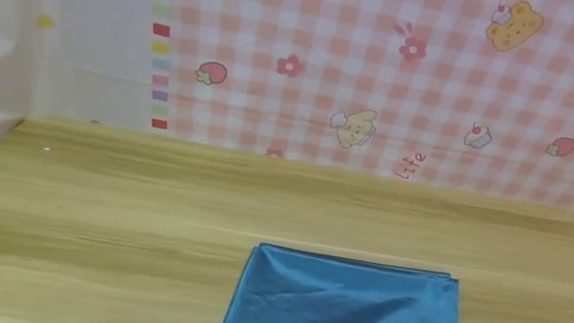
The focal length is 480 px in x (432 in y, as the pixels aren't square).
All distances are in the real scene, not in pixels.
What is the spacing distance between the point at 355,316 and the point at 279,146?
1.040ft

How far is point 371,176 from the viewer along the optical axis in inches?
28.32

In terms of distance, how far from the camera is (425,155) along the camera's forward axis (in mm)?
697

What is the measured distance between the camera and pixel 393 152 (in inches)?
27.75

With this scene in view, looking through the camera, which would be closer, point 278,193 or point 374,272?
point 374,272

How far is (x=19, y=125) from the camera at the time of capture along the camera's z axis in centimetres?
71.0

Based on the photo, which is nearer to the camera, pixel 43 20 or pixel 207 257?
pixel 207 257

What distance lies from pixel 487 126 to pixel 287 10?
12.87 inches

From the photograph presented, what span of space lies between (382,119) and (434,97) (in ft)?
0.266

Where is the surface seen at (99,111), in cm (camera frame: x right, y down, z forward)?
(-26.6, -8.0, 72.6)

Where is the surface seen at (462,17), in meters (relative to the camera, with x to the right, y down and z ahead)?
(0.213, -0.195, 0.555)

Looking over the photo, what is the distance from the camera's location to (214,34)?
0.619m

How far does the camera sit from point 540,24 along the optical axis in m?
0.545

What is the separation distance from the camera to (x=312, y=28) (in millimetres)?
599

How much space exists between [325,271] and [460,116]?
30.6 cm

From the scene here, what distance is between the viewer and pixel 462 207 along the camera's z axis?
0.684 meters

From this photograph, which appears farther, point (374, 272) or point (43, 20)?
point (43, 20)

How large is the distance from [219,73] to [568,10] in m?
0.451

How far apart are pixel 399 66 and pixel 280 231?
280 mm

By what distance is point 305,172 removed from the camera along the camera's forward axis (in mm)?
705

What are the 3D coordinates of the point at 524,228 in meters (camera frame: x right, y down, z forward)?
(0.347, 0.111, 0.661)
